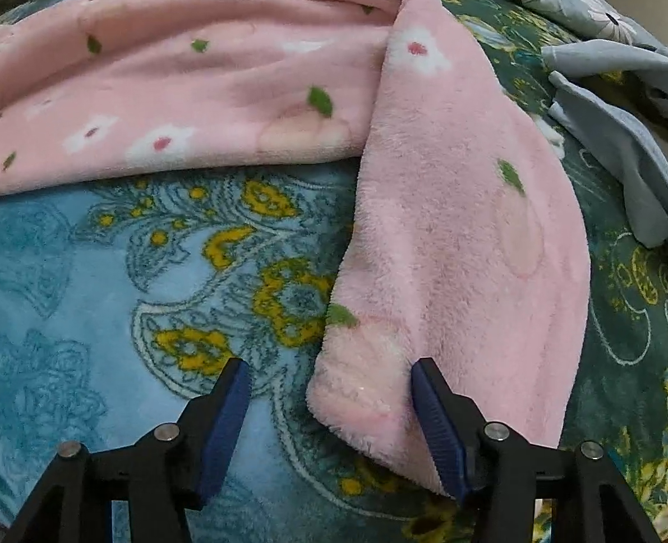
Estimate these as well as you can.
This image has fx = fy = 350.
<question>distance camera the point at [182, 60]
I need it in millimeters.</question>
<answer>around 168 millimeters</answer>
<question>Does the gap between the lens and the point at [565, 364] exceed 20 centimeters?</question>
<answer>no</answer>
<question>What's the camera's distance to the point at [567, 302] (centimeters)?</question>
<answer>around 12.4 centimeters</answer>
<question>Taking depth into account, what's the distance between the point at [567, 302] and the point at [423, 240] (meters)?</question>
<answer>around 0.074 meters</answer>
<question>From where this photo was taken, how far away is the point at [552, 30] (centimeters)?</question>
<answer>around 35.4 centimeters</answer>
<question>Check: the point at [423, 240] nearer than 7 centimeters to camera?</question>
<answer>no</answer>
